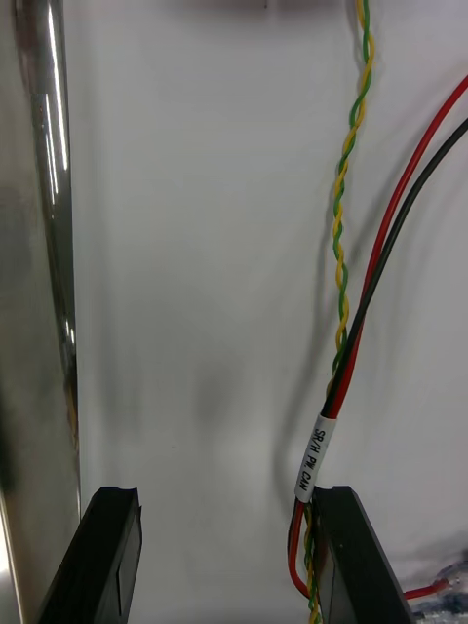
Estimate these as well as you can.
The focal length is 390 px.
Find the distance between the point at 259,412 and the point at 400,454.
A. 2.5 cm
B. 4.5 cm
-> B
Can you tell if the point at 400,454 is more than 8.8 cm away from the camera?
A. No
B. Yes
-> B
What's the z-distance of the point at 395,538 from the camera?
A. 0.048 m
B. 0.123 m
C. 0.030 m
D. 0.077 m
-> B
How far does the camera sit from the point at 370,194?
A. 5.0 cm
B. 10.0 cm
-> B
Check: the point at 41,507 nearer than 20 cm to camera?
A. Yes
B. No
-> A
